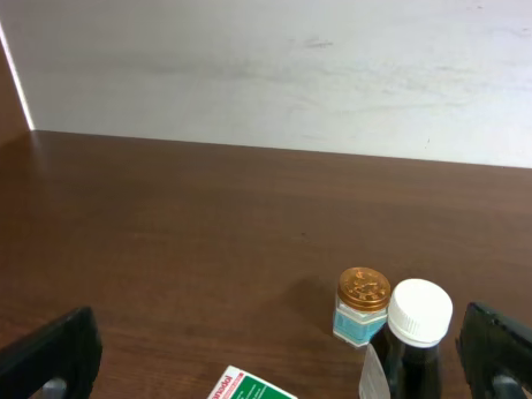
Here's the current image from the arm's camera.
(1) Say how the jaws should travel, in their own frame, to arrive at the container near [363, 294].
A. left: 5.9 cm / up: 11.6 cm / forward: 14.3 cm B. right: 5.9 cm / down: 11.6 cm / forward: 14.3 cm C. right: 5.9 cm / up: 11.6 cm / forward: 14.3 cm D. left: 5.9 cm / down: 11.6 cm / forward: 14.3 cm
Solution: B.
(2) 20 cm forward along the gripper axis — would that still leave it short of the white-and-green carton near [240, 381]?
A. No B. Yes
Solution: A.
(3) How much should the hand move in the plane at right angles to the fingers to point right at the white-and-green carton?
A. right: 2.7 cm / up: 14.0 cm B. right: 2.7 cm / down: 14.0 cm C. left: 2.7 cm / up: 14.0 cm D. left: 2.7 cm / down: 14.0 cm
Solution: D.
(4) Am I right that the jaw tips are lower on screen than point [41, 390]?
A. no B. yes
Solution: A.
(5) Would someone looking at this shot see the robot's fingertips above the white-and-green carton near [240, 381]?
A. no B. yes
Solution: B.
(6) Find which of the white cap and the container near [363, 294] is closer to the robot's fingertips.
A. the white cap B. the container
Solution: A.
